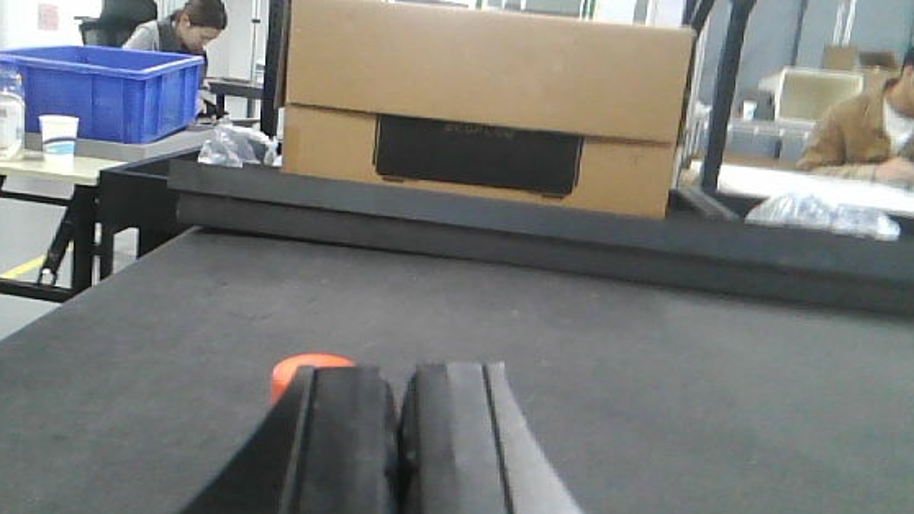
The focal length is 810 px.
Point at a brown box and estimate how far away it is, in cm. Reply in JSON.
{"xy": [485, 87], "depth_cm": 94.1}
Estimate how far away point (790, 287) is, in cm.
91.7
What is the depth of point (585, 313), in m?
0.813
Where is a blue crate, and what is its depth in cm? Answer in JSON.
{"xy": [128, 95], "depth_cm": 157.8}
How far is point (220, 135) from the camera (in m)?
1.472
